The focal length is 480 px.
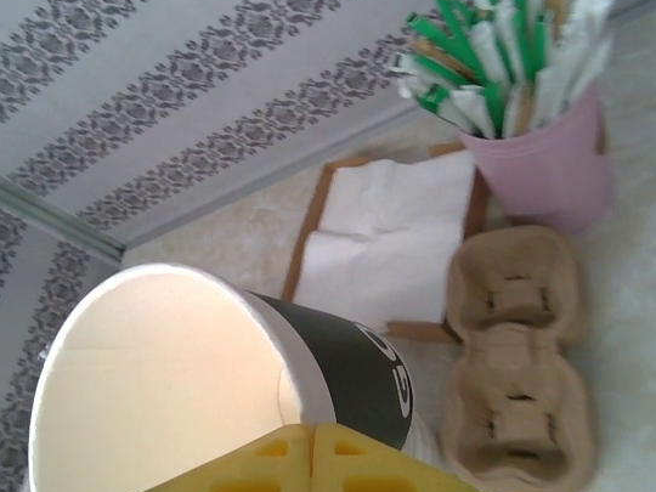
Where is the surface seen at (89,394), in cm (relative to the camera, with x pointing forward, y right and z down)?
(13.4, -7.0, 4.3)

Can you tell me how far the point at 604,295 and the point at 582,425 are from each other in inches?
5.90

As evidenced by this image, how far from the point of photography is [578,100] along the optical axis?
35.4cm

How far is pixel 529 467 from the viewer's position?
0.342m

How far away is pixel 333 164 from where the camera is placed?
2.074ft

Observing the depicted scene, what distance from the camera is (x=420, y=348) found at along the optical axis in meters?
0.502

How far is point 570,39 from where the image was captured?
0.309 meters

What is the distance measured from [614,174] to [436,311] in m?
0.222

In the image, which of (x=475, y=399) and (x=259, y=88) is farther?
(x=259, y=88)

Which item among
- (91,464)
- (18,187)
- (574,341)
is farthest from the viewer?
(18,187)

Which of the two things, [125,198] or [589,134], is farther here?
[125,198]

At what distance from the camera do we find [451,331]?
455mm

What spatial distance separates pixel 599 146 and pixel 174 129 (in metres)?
0.577

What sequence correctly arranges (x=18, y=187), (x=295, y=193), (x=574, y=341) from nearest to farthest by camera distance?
(x=574, y=341)
(x=295, y=193)
(x=18, y=187)

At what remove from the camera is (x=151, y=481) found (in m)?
0.144

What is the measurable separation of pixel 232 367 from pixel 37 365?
811 millimetres

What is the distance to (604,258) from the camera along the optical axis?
444 millimetres

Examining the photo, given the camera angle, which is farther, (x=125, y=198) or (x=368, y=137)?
(x=125, y=198)

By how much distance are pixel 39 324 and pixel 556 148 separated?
858 millimetres

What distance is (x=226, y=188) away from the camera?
84.3cm

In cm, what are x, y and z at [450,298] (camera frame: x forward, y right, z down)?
(42.6, 10.8, 4.7)

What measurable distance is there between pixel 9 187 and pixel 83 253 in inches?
7.18

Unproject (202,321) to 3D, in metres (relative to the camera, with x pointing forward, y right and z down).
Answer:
(0.149, -0.040, 0.024)
